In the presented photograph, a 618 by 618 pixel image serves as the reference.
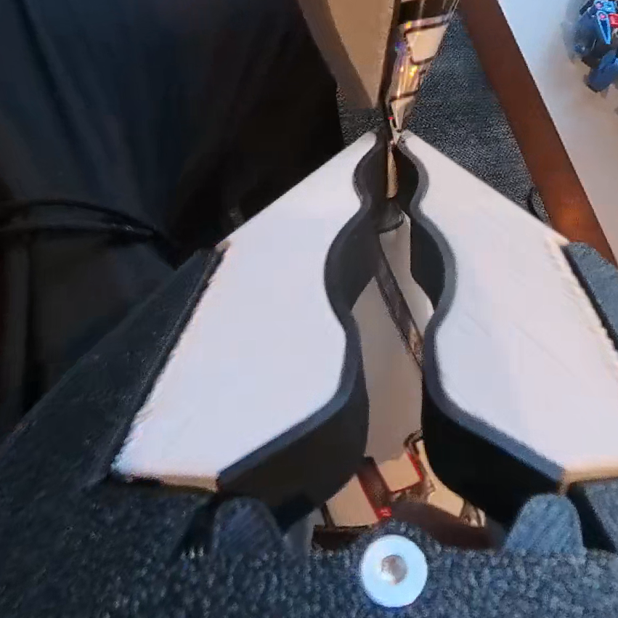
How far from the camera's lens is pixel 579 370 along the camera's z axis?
7.4cm

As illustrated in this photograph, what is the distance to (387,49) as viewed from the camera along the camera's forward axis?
0.113 metres

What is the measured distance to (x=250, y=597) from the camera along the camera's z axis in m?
0.057

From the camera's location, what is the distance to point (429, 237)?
0.098 m

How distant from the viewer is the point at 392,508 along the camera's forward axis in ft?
0.717

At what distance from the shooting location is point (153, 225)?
0.339 meters

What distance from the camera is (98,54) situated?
32.6 cm

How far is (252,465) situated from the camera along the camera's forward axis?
0.231 feet
